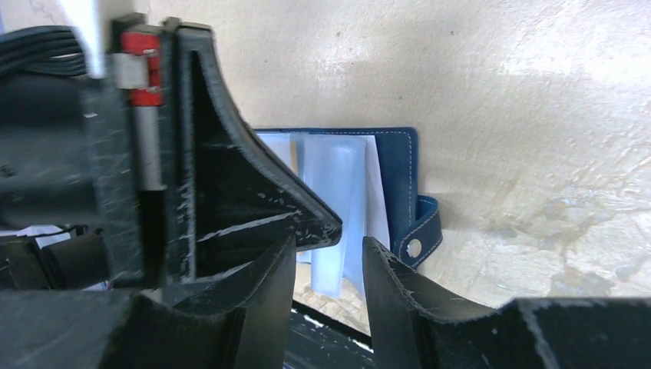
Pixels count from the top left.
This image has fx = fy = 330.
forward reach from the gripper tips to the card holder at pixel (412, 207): 44 millimetres.
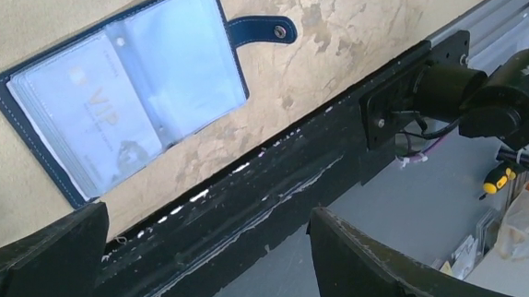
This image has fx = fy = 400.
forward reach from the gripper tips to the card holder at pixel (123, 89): 118 millimetres.
